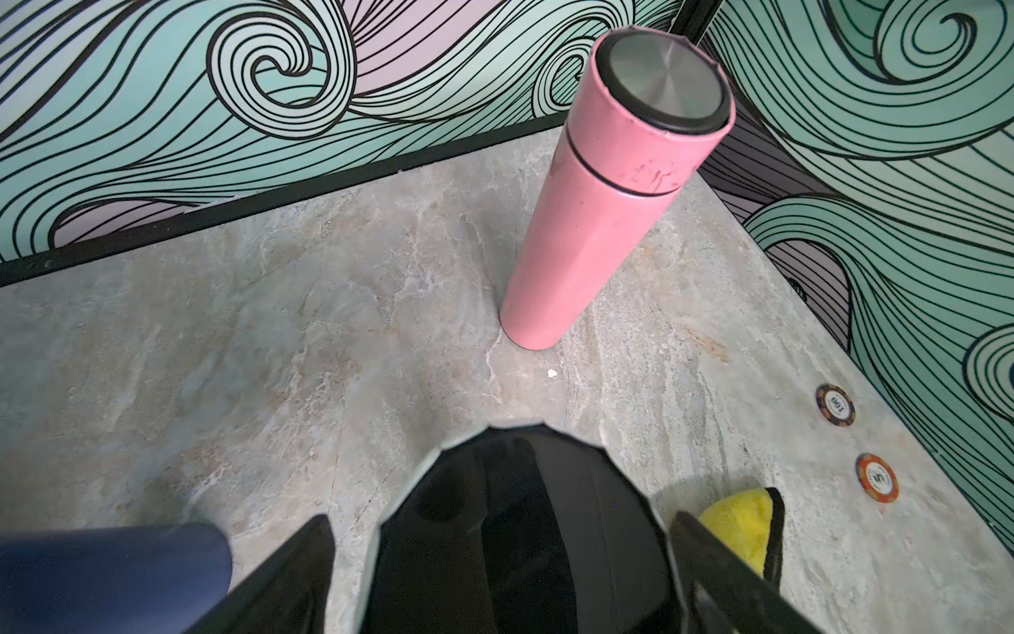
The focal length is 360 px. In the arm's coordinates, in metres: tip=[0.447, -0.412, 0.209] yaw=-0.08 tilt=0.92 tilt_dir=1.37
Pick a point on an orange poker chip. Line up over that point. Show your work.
Orange poker chip: at (878, 481)
Where the gripper would land: (460, 512)
Error right in the picture ~ 0.395 m
Error up in the picture ~ 0.021 m
Picture right, in the arm's axes = (cos(yaw), sin(yaw)) = (cos(-0.08), sin(-0.08)) = (0.997, -0.080)
Picture up, in the arm's axes = (-sin(yaw), cos(yaw)) = (0.080, 0.997)
Move = error right * picture right + error up * picture up = 0.395 * (0.997, -0.080) + 0.021 * (0.080, 0.997) = (0.395, -0.011) m
Goal = tip + move = (0.447, -0.412) + (0.395, -0.011) = (0.842, -0.423) m
Distance to move = sqrt(0.395**2 + (-0.011)**2) = 0.395 m
Lined up before moving (within 0.02 m)? 0.395 >= 0.02, so no
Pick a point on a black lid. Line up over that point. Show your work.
Black lid: at (656, 73)
Where the gripper would land: (460, 512)
Error right in the picture ~ 0.058 m
Error up in the picture ~ 0.147 m
Picture right, in the arm's axes = (cos(yaw), sin(yaw)) = (cos(-0.08), sin(-0.08)) = (0.997, -0.080)
Picture up, in the arm's axes = (-sin(yaw), cos(yaw)) = (0.080, 0.997)
Move = error right * picture right + error up * picture up = 0.058 * (0.997, -0.080) + 0.147 * (0.080, 0.997) = (0.070, 0.142) m
Goal = tip + move = (0.447, -0.412) + (0.070, 0.142) = (0.517, -0.270) m
Distance to move = sqrt(0.070**2 + 0.142**2) = 0.158 m
Lined up before moving (within 0.02 m)? 0.158 >= 0.02, so no
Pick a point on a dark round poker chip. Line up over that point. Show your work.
Dark round poker chip: at (836, 406)
Where the gripper would land: (460, 512)
Error right in the picture ~ 0.377 m
Error up in the picture ~ 0.087 m
Picture right, in the arm's axes = (cos(yaw), sin(yaw)) = (cos(-0.08), sin(-0.08)) = (0.997, -0.080)
Picture up, in the arm's axes = (-sin(yaw), cos(yaw)) = (0.080, 0.997)
Move = error right * picture right + error up * picture up = 0.377 * (0.997, -0.080) + 0.087 * (0.080, 0.997) = (0.383, 0.057) m
Goal = tip + move = (0.447, -0.412) + (0.383, 0.057) = (0.830, -0.355) m
Distance to move = sqrt(0.383**2 + 0.057**2) = 0.387 m
Lined up before moving (within 0.02 m)? 0.387 >= 0.02, so no
